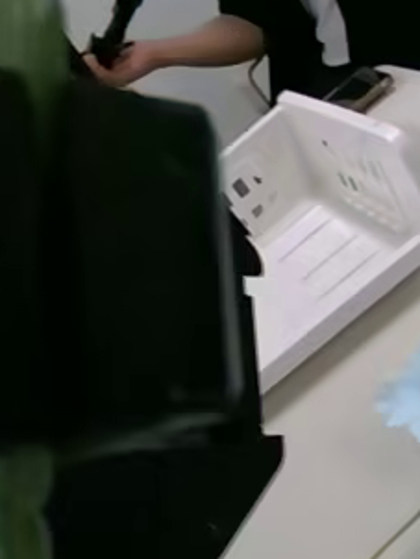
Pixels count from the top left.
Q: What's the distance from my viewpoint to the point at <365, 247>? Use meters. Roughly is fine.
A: 0.73m.
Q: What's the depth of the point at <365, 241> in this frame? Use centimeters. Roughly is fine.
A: 74cm.
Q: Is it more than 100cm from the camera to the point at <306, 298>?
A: Nope.
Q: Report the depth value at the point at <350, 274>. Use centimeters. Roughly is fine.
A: 71cm.
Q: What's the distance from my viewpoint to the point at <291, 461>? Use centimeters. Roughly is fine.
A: 59cm.
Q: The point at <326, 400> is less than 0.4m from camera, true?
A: Nope.
